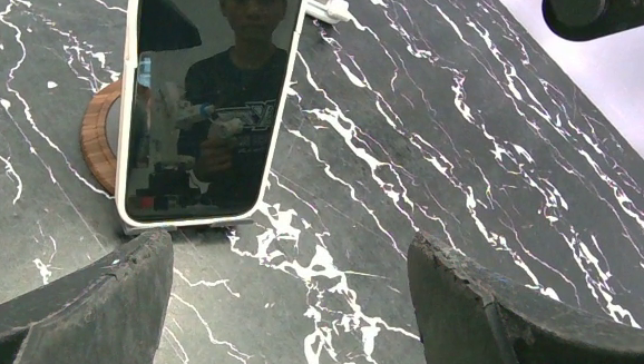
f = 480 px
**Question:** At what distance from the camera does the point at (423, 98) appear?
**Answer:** 0.438 metres.

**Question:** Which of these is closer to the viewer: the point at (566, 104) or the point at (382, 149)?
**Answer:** The point at (382, 149).

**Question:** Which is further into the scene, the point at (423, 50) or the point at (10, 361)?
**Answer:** The point at (423, 50).

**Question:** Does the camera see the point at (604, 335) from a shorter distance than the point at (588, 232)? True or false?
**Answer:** True.

